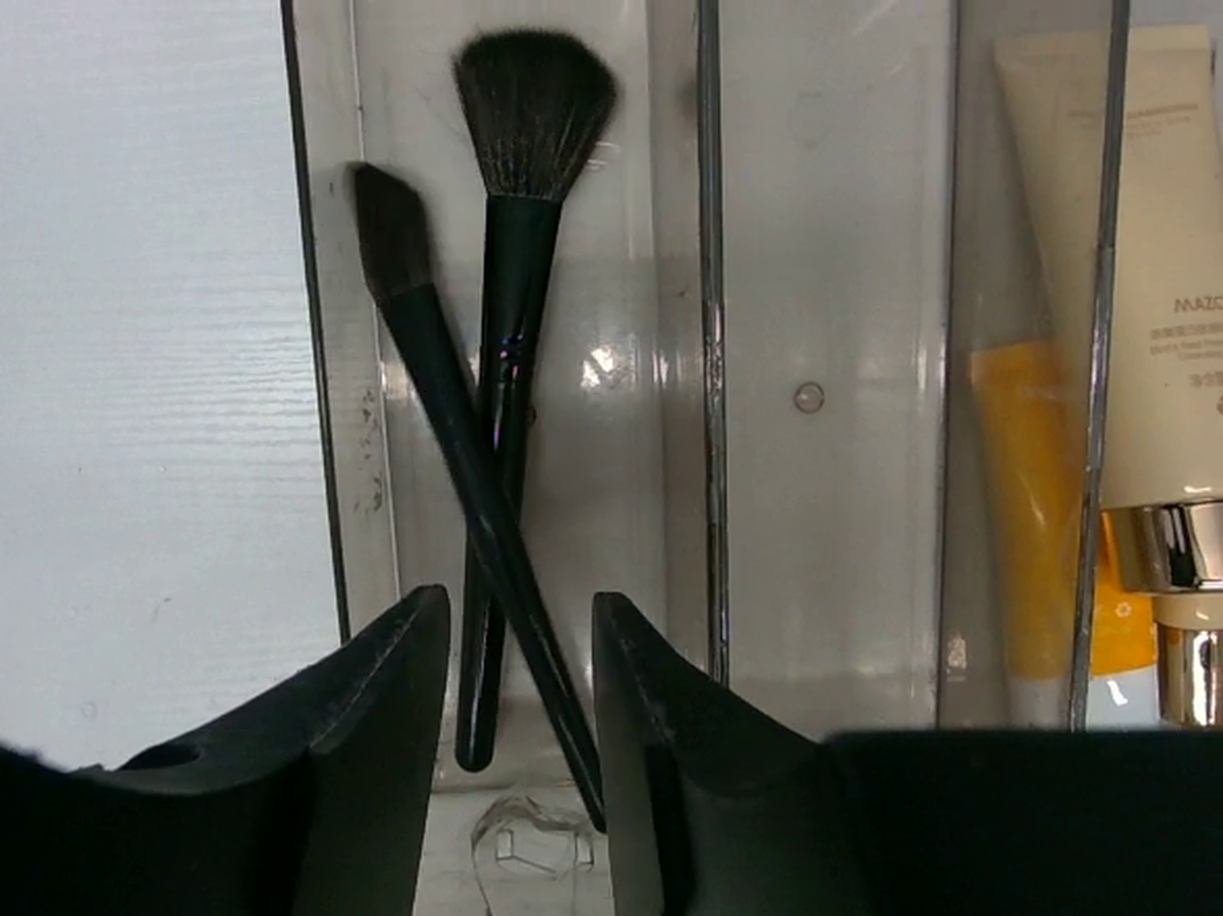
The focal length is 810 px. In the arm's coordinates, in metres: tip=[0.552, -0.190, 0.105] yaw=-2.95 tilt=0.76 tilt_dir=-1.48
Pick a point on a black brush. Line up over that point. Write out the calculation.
Black brush: at (538, 94)
Where the gripper would land: (507, 550)
Offset right in the image ≈ 0.008 m
Offset up in the image ≈ 0.109 m
Image right, in the arm's axes = (cos(yaw), sin(yaw)) = (cos(-2.95), sin(-2.95)) = (-0.982, -0.190)
Image up, in the arm's axes = (-sin(yaw), cos(yaw)) = (0.190, -0.982)
Move = offset right · image right + offset up · image up = 0.008 · (-0.982, -0.190) + 0.109 · (0.190, -0.982) = (0.013, -0.109) m
Goal = tip + move = (0.552, -0.190) + (0.013, -0.109) = (0.565, -0.299) m
Distance to move = √(0.013² + (-0.109)²) = 0.110 m
Lined up to begin with (within 0.02 m)? 0.110 ≥ 0.02, so no
